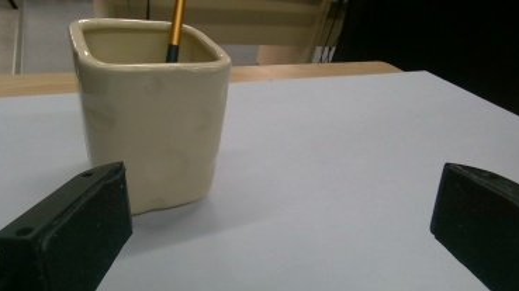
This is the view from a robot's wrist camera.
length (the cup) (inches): 5.0
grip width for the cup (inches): 3.1
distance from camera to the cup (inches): 6.3
